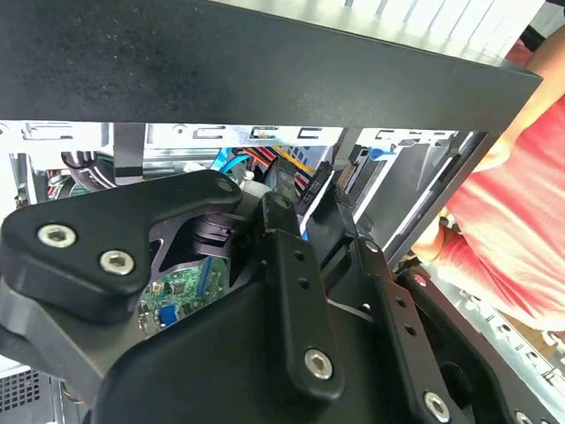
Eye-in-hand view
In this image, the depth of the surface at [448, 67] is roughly 155 millimeters.
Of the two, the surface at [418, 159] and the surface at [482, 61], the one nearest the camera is the surface at [482, 61].
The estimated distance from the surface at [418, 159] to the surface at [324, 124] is 152 millimeters.
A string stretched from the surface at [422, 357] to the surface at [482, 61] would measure 155 millimeters.
